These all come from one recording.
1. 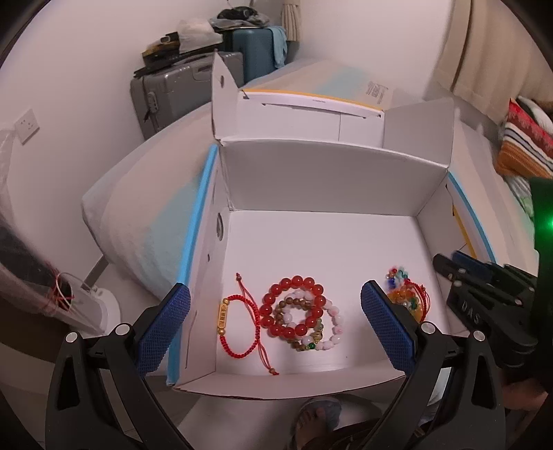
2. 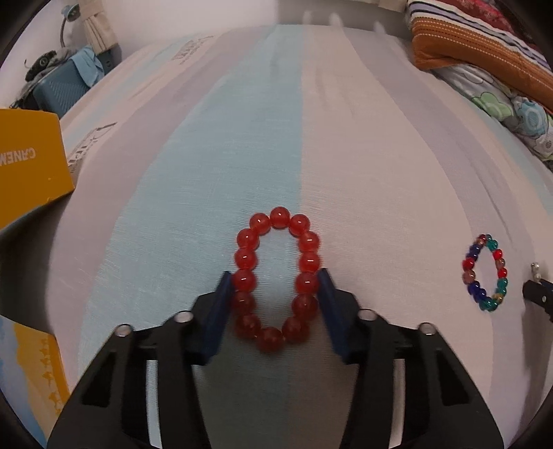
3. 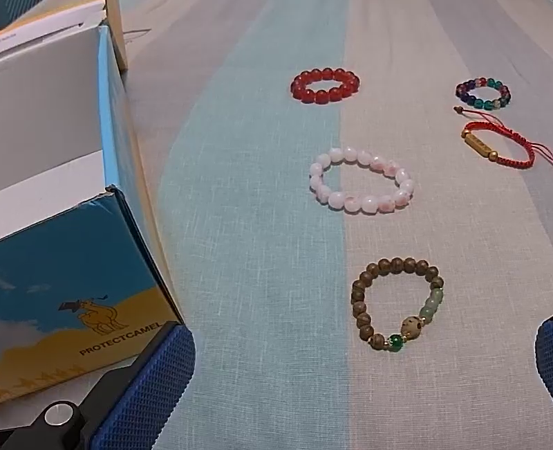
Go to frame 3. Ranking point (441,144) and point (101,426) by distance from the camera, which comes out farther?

point (441,144)

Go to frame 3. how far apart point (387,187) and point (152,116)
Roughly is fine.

253 mm

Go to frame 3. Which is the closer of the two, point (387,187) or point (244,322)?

point (244,322)

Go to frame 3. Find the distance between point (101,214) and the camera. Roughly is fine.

168 mm

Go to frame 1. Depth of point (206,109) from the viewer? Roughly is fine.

507 mm

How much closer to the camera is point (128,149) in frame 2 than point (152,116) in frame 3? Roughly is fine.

212 mm

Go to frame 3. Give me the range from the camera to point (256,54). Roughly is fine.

506 mm

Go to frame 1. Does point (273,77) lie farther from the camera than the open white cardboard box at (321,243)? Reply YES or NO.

YES

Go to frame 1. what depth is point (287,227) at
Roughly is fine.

299 mm

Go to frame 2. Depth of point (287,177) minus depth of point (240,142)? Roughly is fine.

-28 mm

